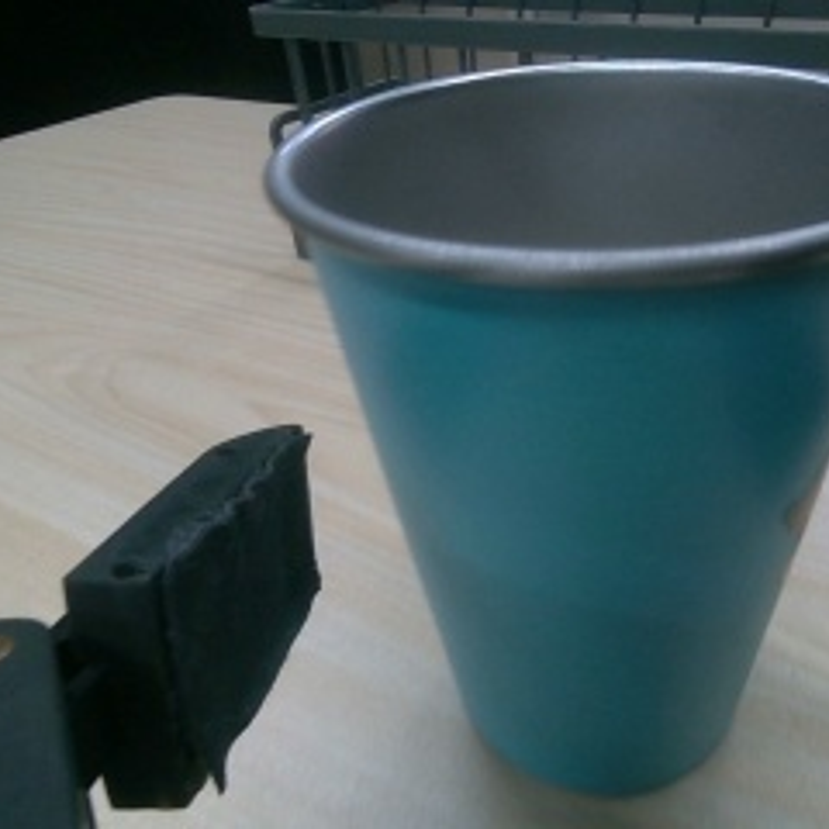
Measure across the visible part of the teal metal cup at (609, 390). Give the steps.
Actual size ≈ 6.8 cm
Edge pixels: (320, 269), (819, 479)
Apparent size = √((819 − 320)² + (479 − 269)²) = 541 px
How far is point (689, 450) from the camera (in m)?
0.082
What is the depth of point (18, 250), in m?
0.376
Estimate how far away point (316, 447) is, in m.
0.231
